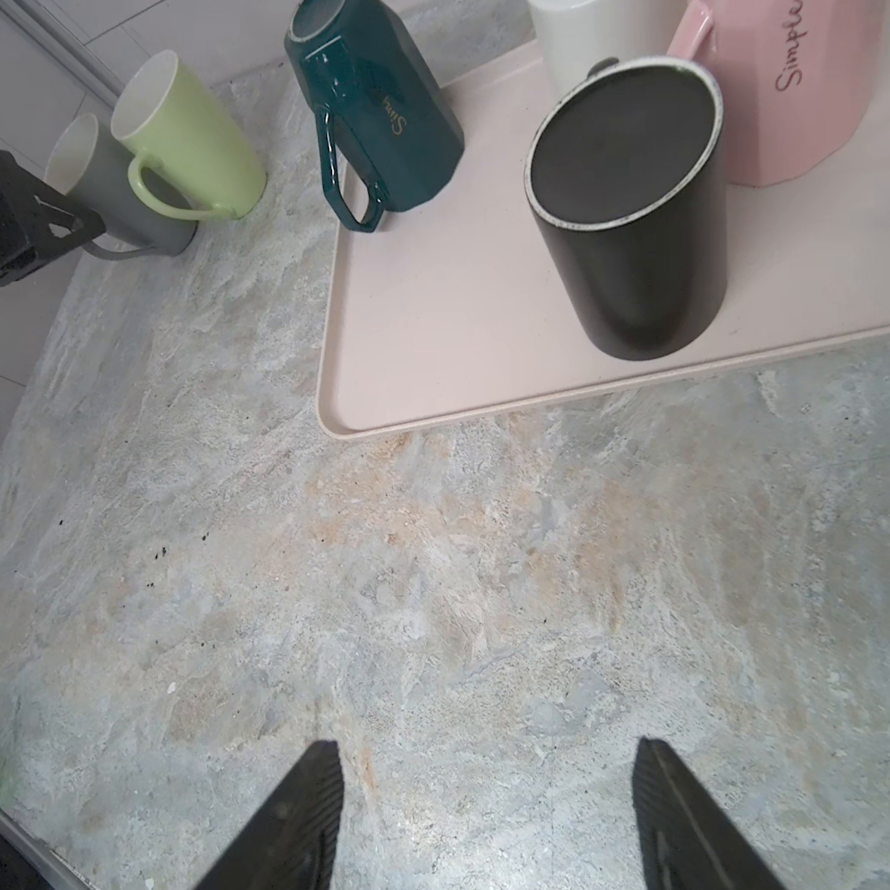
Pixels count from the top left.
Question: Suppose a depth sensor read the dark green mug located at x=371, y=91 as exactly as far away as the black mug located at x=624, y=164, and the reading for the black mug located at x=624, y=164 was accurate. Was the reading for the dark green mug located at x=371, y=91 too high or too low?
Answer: too low

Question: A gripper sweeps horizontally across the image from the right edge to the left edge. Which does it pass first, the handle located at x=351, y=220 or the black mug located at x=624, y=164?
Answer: the black mug

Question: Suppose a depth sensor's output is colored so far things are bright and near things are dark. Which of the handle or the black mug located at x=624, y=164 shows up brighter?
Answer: the handle

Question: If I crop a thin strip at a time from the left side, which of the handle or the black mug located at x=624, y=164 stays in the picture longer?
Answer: the black mug

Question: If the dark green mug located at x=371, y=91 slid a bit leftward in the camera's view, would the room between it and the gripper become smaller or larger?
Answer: larger

